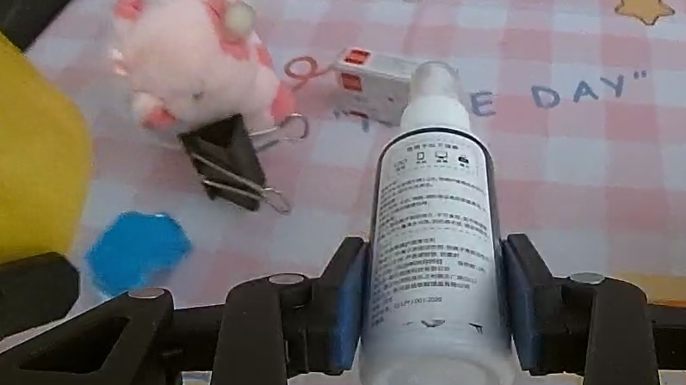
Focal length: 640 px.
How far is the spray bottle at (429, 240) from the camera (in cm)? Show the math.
True span ≈ 2.8 cm
Endpoints: (368, 248), (500, 232)
Span in the image = √((500 - 368)² + (248 - 232)²) = 133 px
Distance from the camera = focal length × true span / span in the image = 640 × 2.8 / 133 = 13.5 cm
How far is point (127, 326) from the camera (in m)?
0.077
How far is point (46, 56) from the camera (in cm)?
36.4
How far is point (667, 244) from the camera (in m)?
0.245
